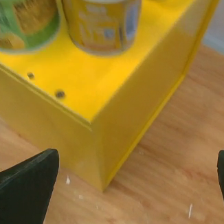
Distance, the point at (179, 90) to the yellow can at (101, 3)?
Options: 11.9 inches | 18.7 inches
18.7 inches
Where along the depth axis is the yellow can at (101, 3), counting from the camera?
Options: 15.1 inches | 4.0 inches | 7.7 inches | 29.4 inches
7.7 inches
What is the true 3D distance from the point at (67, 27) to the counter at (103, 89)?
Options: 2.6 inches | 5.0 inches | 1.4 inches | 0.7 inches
2.6 inches
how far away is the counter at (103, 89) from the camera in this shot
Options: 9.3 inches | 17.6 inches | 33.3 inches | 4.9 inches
9.3 inches
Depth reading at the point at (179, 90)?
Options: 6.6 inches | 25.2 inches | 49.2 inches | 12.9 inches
25.2 inches
